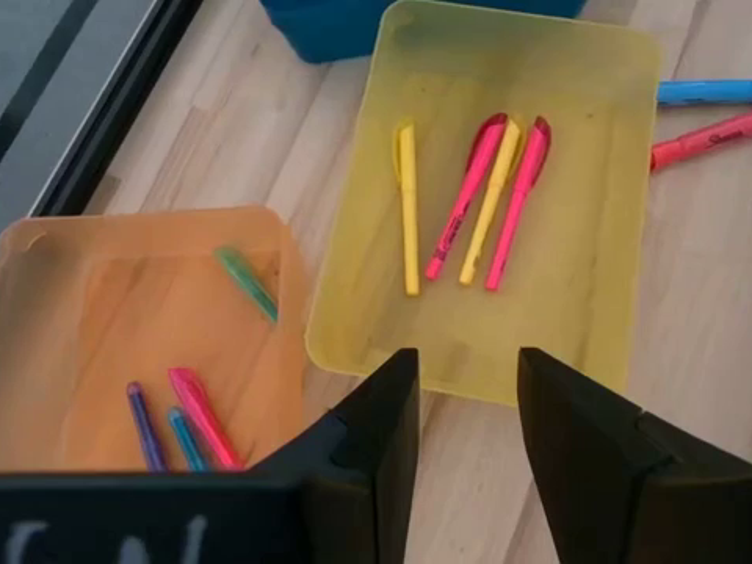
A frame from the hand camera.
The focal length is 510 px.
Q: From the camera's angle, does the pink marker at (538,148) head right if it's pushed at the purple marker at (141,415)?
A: no
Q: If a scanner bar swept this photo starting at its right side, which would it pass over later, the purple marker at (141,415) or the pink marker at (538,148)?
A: the purple marker
